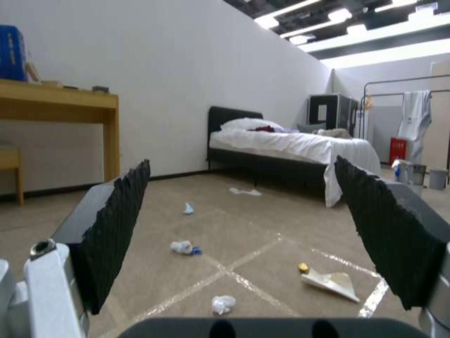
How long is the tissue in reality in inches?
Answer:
4 inches
